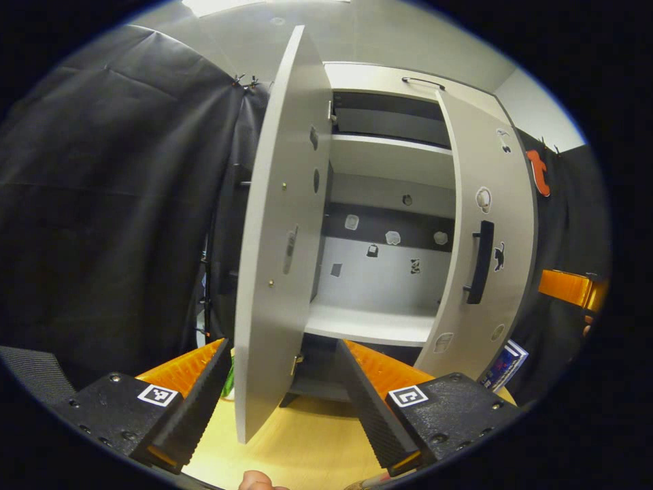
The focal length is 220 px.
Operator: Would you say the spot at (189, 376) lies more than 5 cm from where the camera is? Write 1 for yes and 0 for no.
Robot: 1
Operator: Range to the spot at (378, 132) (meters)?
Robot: Looks like 0.593 m.
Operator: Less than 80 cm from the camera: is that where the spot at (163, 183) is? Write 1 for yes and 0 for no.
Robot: 1
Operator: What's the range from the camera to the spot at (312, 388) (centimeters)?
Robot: Maybe 40.5 cm.
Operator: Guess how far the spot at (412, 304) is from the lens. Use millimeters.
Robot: Approximately 618 mm.
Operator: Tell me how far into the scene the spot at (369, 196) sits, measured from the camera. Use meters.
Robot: Somewhere near 0.623 m.
